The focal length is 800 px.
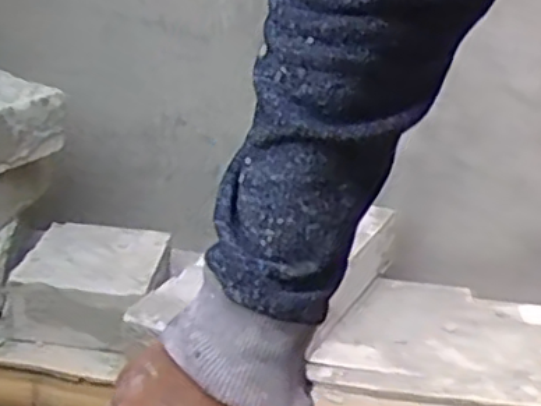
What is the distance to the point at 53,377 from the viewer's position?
1065 mm

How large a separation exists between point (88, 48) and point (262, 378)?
0.920 metres

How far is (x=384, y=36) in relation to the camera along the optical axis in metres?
0.360

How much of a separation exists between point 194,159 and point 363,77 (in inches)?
40.48

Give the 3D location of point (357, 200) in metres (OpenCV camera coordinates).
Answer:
(0.042, -0.001, 0.391)

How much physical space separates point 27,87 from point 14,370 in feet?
1.373

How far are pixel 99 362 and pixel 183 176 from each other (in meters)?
0.402

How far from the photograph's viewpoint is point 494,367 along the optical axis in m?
1.143

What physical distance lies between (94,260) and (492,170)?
807 mm

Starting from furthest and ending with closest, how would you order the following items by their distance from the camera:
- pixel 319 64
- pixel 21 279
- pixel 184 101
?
pixel 184 101
pixel 21 279
pixel 319 64

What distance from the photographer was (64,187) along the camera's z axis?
125.5 cm

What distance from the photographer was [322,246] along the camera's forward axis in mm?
383

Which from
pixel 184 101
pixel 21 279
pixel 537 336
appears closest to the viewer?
pixel 21 279

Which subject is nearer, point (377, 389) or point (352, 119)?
point (352, 119)

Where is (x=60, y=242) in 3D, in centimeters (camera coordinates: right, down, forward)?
(-31.8, 5.9, 119.9)

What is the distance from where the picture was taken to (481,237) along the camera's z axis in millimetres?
1573

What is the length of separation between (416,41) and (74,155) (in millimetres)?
968

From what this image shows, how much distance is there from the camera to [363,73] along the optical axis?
0.363m

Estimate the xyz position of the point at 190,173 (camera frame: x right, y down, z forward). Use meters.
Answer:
(-0.139, -0.051, 1.377)

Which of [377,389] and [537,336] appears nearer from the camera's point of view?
[377,389]

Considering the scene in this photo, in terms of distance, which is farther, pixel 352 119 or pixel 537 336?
pixel 537 336

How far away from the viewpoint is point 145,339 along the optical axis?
3.455 ft

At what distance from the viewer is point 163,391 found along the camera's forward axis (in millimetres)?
398
